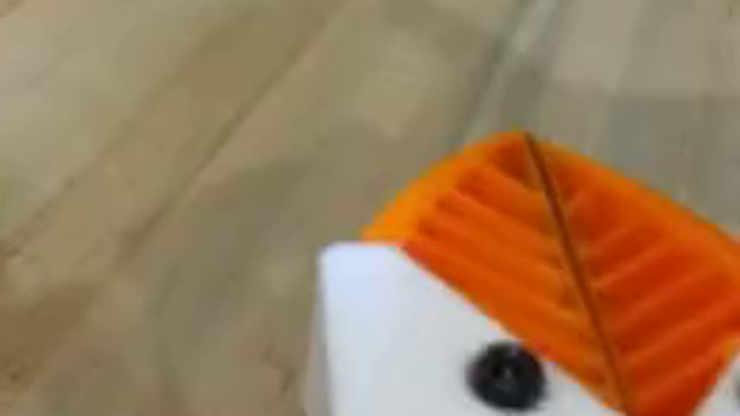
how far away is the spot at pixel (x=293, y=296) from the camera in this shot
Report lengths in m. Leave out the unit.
0.389

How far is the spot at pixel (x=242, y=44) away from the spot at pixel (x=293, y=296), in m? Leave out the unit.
0.168

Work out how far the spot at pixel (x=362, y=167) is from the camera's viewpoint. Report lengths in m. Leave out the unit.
0.453

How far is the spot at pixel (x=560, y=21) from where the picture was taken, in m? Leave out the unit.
0.579

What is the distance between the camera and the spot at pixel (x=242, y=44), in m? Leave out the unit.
0.509

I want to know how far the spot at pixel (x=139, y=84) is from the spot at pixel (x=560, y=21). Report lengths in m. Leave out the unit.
0.241

